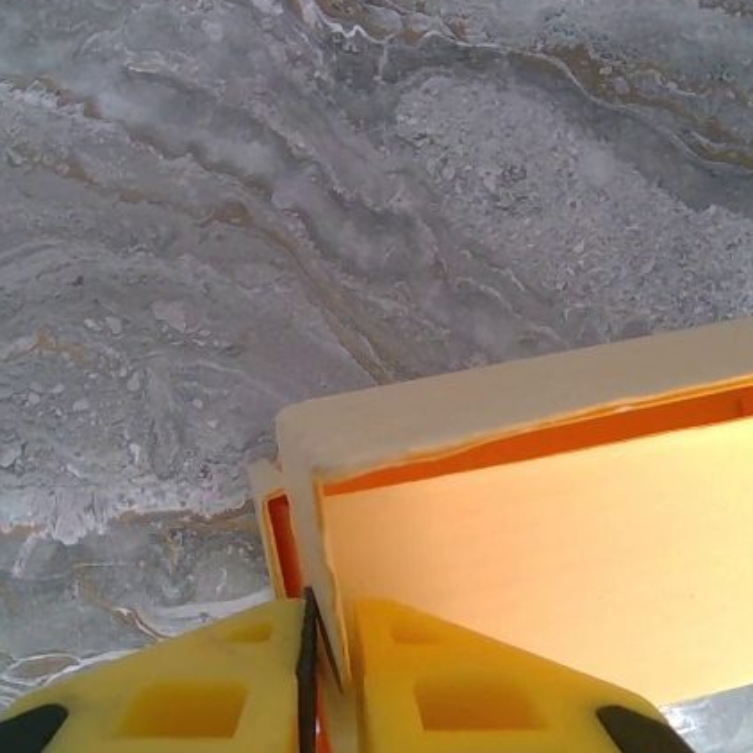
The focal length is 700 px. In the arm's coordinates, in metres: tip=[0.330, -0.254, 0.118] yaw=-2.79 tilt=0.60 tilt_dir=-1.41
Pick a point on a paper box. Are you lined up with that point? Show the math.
Paper box: at (652, 511)
Where the gripper would land if lowered straight down: (282, 554)
Error right in the image ≈ 0.044 m
Error up in the image ≈ 0.016 m
Image right, in the arm's axes = (cos(yaw), sin(yaw)) = (cos(-2.79), sin(-2.79)) = (-0.939, -0.344)
Image up, in the arm's axes = (-sin(yaw), cos(yaw)) = (0.344, -0.939)
Move = error right × image right + error up × image up = 0.044 × (-0.939, -0.344) + 0.016 × (0.344, -0.939) = (-0.036, -0.030) m
Goal = tip + move = (0.330, -0.254) + (-0.036, -0.030) = (0.294, -0.284) m
Distance to move = √((-0.036)² + (-0.030)²) = 0.047 m
Lined up (within 0.02 m)? 0.047 ≥ 0.02, so no
